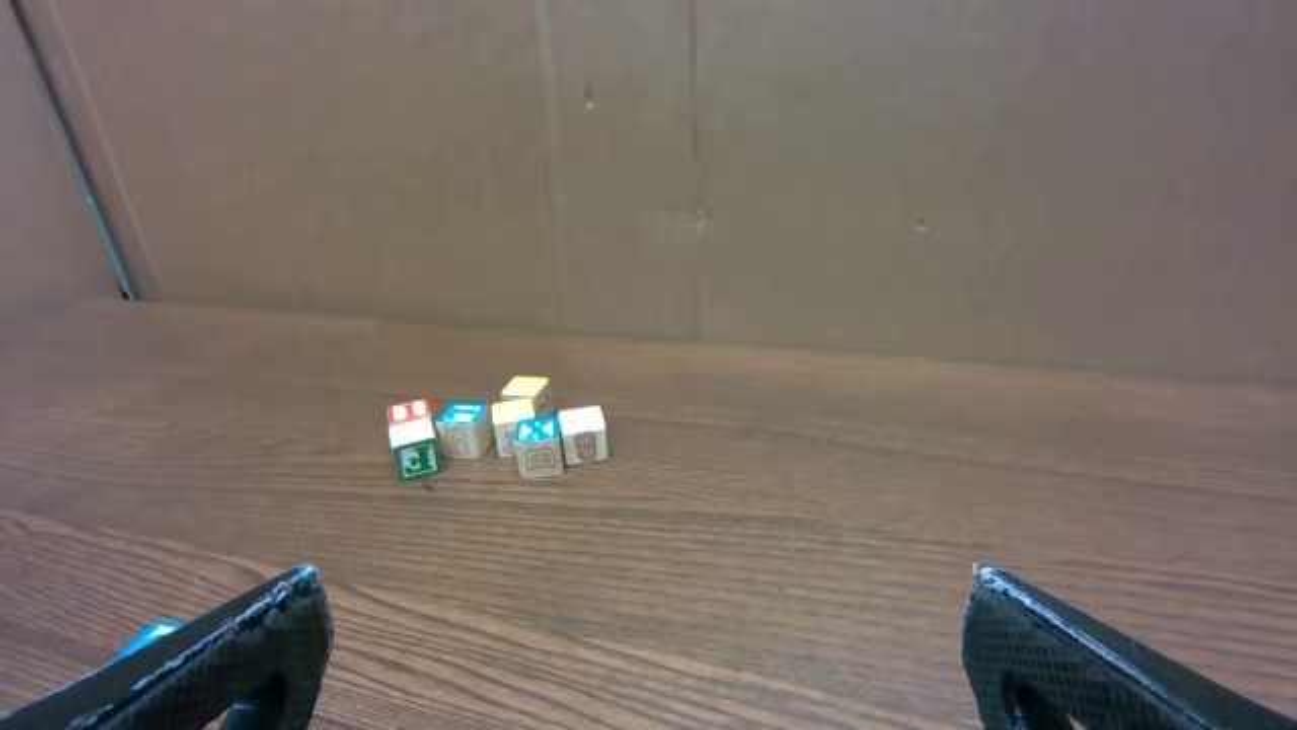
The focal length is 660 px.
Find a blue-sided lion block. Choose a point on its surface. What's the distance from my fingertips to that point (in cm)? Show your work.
Where the fingertips would meet: at (640, 603), depth: about 9.5 cm
Blue-sided lion block: at (538, 436), depth: about 44.9 cm
Ahead = object depth - fingertip depth = 44.9 - 9.5 = 35.4 cm
Right of the fingertips: about -7.1 cm
Down from the fingertips: about 1.6 cm
Distance = sqrt(ahead^2 + right^2 + down^2) = sqrt(35.4^2 + (-7.1)^2 + 1.6^2) = 36.1 cm
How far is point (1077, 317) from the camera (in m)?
0.543
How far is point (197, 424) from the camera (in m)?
0.555
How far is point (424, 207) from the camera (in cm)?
71.0
